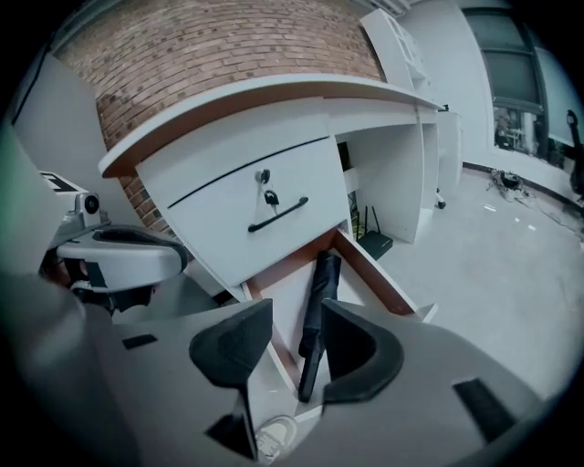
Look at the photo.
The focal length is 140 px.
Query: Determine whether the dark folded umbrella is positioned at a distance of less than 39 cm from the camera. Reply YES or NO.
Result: YES
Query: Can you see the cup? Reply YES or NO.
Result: NO
